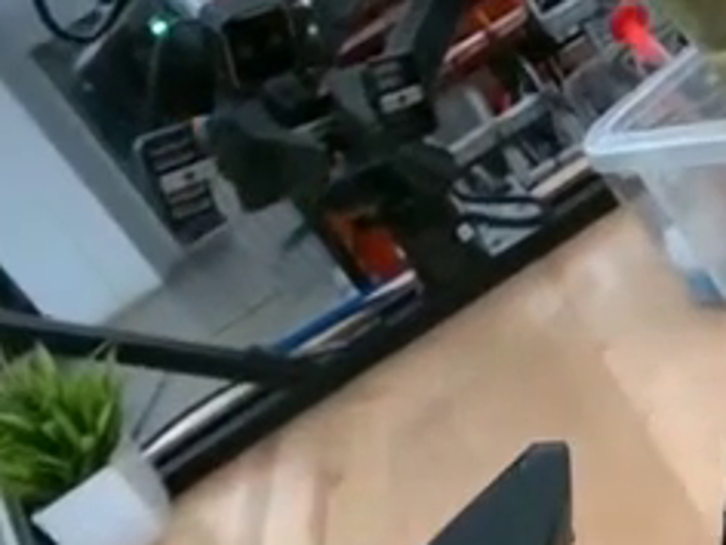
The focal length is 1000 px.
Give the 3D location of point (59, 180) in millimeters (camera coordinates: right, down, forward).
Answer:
(-1545, -475, 5584)

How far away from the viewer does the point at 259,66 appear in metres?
0.617

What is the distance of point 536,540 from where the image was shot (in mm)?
77

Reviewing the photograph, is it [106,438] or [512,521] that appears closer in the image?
[512,521]

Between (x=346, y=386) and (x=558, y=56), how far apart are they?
1757 millimetres

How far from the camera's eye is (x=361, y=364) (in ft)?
2.541

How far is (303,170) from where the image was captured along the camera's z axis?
569 mm

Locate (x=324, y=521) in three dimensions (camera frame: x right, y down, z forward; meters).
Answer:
(-0.020, 0.146, 0.591)

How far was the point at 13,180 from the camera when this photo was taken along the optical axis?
557.1 cm

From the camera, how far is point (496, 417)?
1.862 ft

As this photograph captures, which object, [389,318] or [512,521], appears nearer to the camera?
[512,521]

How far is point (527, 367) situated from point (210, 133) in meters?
0.228

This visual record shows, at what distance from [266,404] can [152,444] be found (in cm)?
11.9

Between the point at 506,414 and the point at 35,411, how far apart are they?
338 millimetres

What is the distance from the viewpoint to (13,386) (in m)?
0.731

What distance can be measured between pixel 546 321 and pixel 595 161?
32.0 cm

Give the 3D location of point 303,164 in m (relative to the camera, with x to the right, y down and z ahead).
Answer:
(-0.030, -0.059, 0.568)

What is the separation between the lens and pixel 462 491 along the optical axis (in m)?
0.517

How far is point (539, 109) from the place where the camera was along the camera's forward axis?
2.331m

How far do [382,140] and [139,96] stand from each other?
0.514 feet
